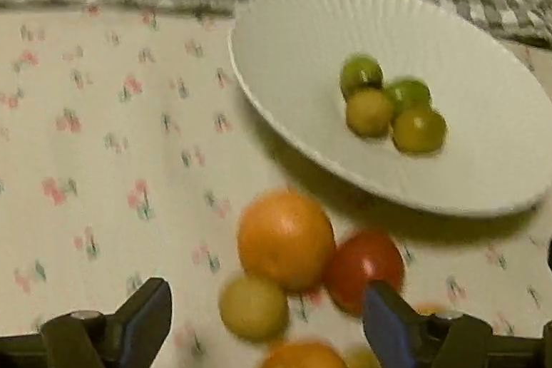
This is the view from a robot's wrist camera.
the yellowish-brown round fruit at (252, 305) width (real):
1.1 inches
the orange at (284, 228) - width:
1.6 inches
